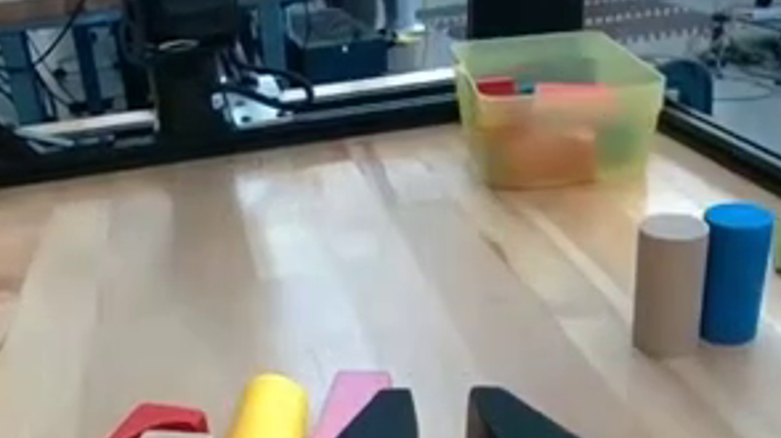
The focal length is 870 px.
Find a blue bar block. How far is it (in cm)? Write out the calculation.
Pixel: (742, 226)
Opposite edges: (735, 344), (739, 203)
Apparent size = √((739 − 735)² + (344 − 203)²) = 141 px
Actual size ≈ 6.5 cm
Distance from the camera = focal length × actual size / apparent size = 870 × 6.5 / 141 = 40.1 cm
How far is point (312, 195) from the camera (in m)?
0.640
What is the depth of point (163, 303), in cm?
50.2
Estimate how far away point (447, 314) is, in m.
0.457
